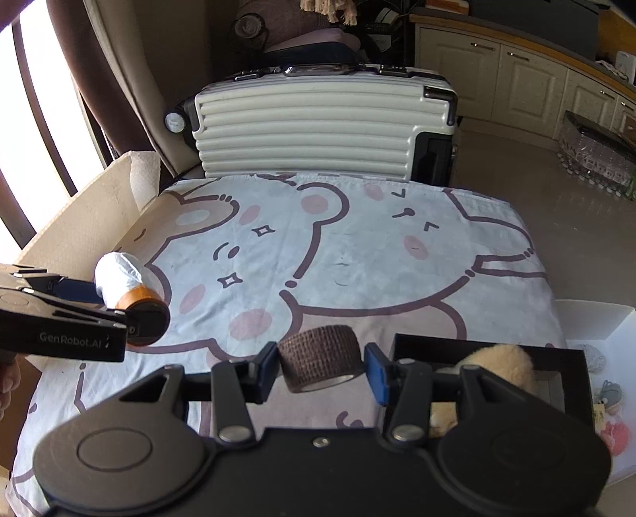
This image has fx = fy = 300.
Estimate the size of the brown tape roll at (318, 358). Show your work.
Real span: about 3.6 cm
Opposite edges: (282, 368), (359, 347)
Span in pixels = sqrt((359 - 282)^2 + (368 - 347)^2) = 80 px
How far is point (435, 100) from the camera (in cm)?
37.9
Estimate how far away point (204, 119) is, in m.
0.467
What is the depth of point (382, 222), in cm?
43.2
